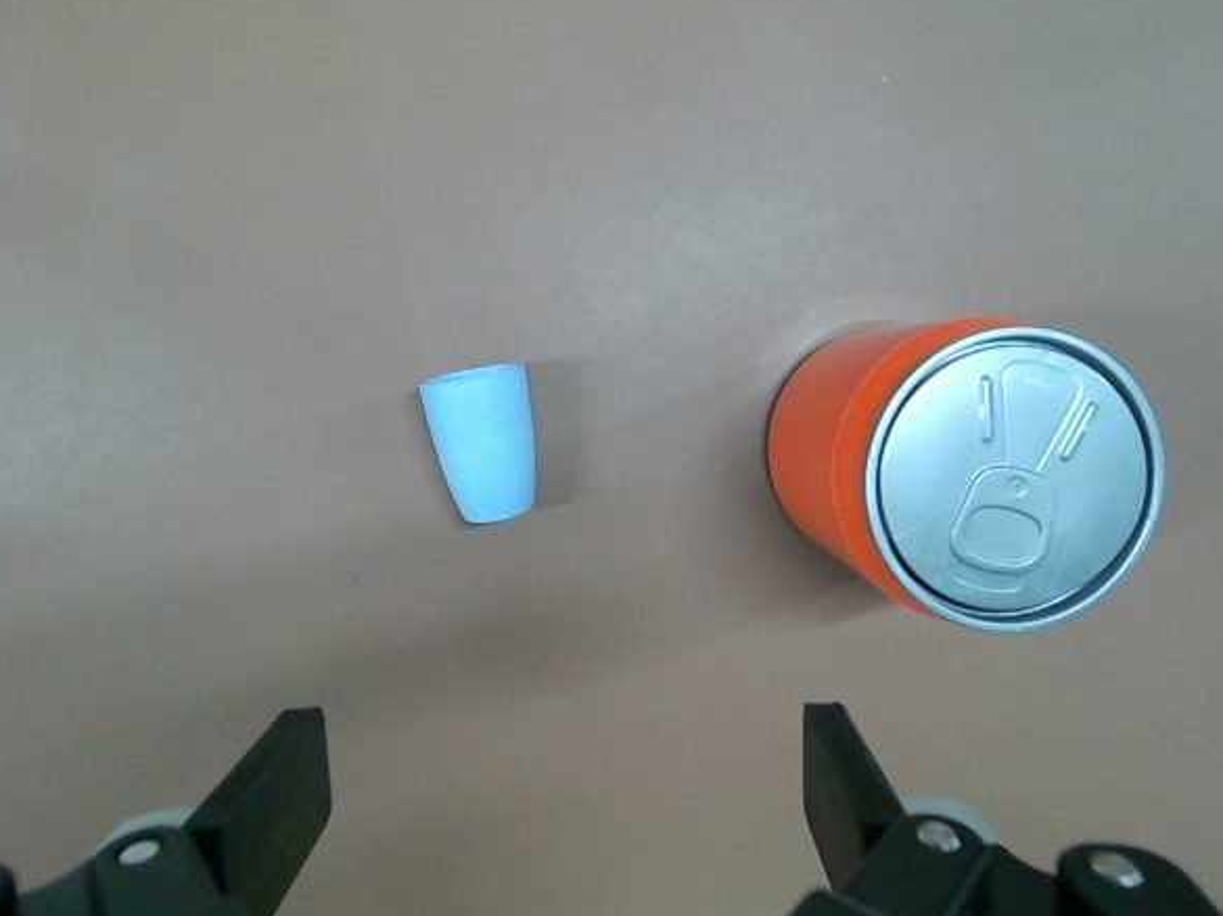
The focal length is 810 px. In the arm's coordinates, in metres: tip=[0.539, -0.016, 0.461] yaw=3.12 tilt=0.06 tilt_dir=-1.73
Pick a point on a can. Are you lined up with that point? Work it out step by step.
Can: pixel (975, 463)
Spot straight below the gripper: (595, 466)
Offset right in the image ~ 0.206 m
Offset up in the image ~ 0.021 m
Image right, in the arm's axes = (cos(yaw), sin(yaw)) = (cos(3.12), sin(3.12)) = (-1.000, 0.022)
Image up, in the arm's axes = (-sin(yaw), cos(yaw)) = (-0.022, -1.000)
Move = offset right * image right + offset up * image up = 0.206 * (-1.000, 0.022) + 0.021 * (-0.022, -1.000) = (-0.206, -0.016) m
New position = tip + move = (0.539, -0.016) + (-0.206, -0.016) = (0.333, -0.032) m
Distance to move = sqrt((-0.206)**2 + (-0.016)**2) = 0.207 m
Lined up (within 0.02 m)? 0.207 >= 0.02, so no
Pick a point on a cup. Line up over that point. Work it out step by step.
Cup: pixel (477, 408)
Spot straight below the gripper: (595, 466)
Offset right in the image ~ -0.079 m
Offset up in the image ~ 0.048 m
Image right, in the arm's axes = (cos(yaw), sin(yaw)) = (cos(3.12), sin(3.12)) = (-1.000, 0.022)
Image up, in the arm's axes = (-sin(yaw), cos(yaw)) = (-0.022, -1.000)
Move = offset right * image right + offset up * image up = -0.079 * (-1.000, 0.022) + 0.048 * (-0.022, -1.000) = (0.078, -0.050) m
New position = tip + move = (0.539, -0.016) + (0.078, -0.050) = (0.617, -0.066) m
Distance to move = sqrt(0.078**2 + (-0.050)**2) = 0.093 m
Already lined up (within 0.02 m)? 0.093 >= 0.02, so no
